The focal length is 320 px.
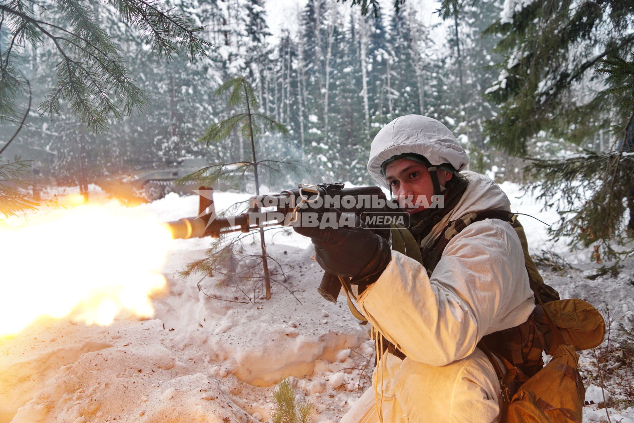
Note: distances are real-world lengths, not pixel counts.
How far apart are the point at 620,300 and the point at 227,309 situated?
4.45 m

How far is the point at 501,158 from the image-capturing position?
14711 millimetres

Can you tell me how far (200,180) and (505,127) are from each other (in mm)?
4512

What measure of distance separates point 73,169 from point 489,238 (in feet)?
34.9

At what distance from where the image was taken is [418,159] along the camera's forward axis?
1.78m

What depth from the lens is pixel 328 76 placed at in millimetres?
13719

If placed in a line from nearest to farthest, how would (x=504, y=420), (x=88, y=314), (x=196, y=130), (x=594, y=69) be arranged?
(x=504, y=420) → (x=88, y=314) → (x=594, y=69) → (x=196, y=130)

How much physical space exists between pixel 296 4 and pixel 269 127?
30.8 feet

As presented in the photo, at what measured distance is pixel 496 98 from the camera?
511 centimetres

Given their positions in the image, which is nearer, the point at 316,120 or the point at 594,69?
the point at 594,69

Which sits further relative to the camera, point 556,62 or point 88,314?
point 556,62

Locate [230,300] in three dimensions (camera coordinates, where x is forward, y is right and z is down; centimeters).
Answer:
(417, -112, 116)

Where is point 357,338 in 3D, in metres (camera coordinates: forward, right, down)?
(3.53, 0.45, 1.40)

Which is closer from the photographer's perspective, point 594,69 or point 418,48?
point 594,69

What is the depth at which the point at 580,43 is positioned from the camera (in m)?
4.04

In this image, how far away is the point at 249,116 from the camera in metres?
4.20

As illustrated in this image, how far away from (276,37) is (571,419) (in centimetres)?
1307

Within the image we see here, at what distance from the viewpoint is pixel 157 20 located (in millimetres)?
2811

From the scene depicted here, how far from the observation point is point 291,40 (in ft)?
41.7

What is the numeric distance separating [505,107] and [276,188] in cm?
596

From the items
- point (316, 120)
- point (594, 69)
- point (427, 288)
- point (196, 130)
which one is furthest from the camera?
point (316, 120)

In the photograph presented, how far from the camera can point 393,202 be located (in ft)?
5.79

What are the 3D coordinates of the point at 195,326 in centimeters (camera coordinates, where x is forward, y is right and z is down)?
(360, -137, 130)
